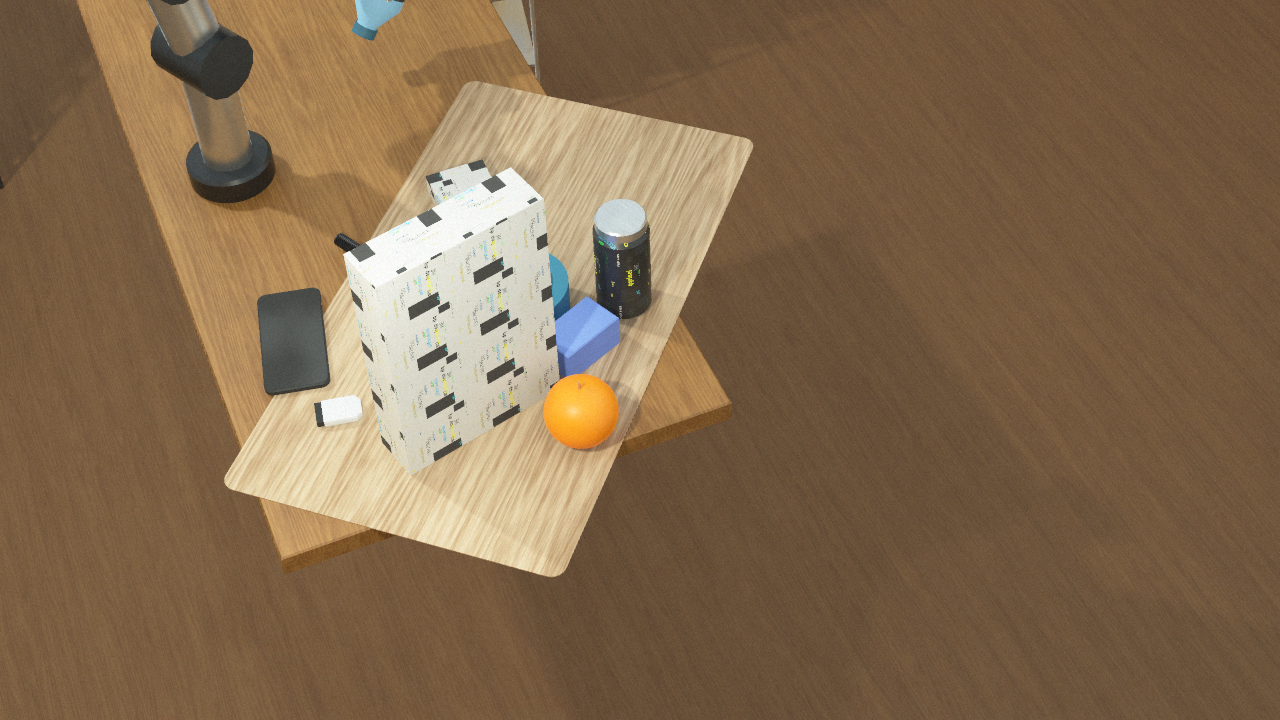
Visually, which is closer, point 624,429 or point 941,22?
point 624,429

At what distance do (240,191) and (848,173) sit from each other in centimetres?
155.7

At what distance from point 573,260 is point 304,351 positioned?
326mm

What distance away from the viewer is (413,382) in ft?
6.110

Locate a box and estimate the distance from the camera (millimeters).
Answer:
[457,318], 1844 millimeters

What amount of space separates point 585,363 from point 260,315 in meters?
0.377

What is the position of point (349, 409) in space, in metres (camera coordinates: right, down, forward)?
(-0.312, 0.053, 2.004)

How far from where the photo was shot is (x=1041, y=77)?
3671mm

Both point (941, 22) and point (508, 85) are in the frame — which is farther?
point (941, 22)

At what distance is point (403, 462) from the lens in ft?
6.411

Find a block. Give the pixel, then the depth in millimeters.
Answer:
[584, 336], 2023 millimeters

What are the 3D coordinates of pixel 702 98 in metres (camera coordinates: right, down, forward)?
(0.122, -0.512, 3.654)

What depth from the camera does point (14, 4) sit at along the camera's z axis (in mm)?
3901

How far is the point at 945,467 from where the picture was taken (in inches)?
119.82

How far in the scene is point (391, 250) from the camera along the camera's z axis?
177.1cm

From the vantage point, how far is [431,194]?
222.1 centimetres

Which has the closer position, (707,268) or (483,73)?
(483,73)

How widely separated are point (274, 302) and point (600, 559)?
38.38 inches

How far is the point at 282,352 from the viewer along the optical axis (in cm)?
206.4
